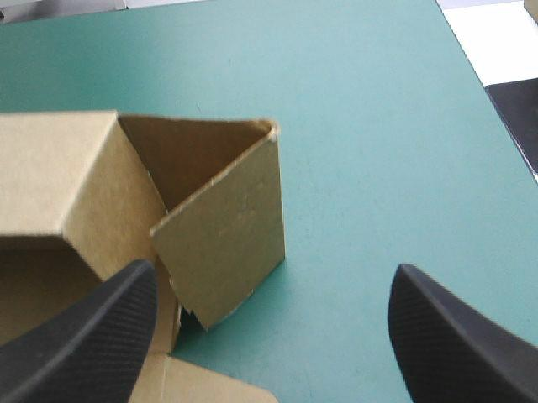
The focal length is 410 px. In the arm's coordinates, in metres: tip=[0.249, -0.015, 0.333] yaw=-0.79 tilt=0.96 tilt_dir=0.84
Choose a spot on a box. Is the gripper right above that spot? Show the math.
Box: at (197, 218)
Where the gripper would land: (290, 400)
Error right in the picture ≈ -0.053 m
Error up in the picture ≈ 0.081 m
Picture right, in the arm's axes = (cos(yaw), sin(yaw)) = (cos(-0.79), sin(-0.79)) = (0.704, -0.710)
Picture up, in the arm's axes = (-sin(yaw), cos(yaw)) = (0.710, 0.704)
Move = error right × picture right + error up × picture up = -0.053 × (0.704, -0.710) + 0.081 × (0.710, 0.704) = (0.020, 0.095) m
New position = tip + move = (0.249, -0.015) + (0.020, 0.095) = (0.269, 0.080) m
Distance to move = √(0.020² + 0.095²) = 0.097 m
Lined up (within 0.02 m)? 0.097 ≥ 0.02, so no
